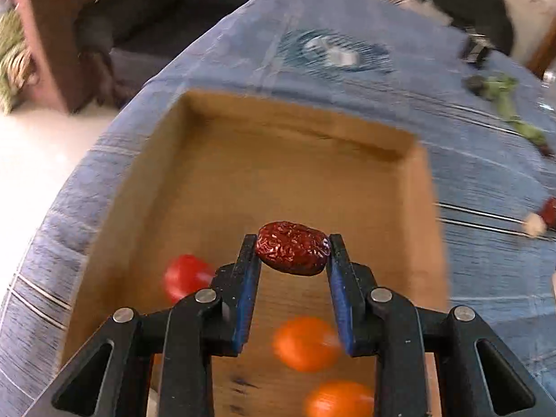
Using the red tomato seen at <187, 274> as the baseline, is the cardboard box seen at <225, 166> farther from the camera or closer to it?
(A) closer
(B) farther
=> B
Would you say the cardboard box seen at <225, 166> is closer to the viewer than the large red date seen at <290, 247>, or farther from the viewer?
(A) farther
(B) closer
=> A
which way would the red tomato seen at <187, 274> have to go, left or right, to be in the middle of the frame horizontally?
(A) right
(B) left
=> A
To reach the large red date, which way would the red tomato seen at <187, 274> need to slide across the image, right or left?
(A) left
(B) right
=> B
On screen, must the red tomato seen at <187, 274> move down or up to reach the cardboard box seen at <225, 166>?
(A) down
(B) up
=> B
is the large red date down or up from the cardboard box seen at <225, 166> in the photo? choose one
(A) up
(B) down
=> B
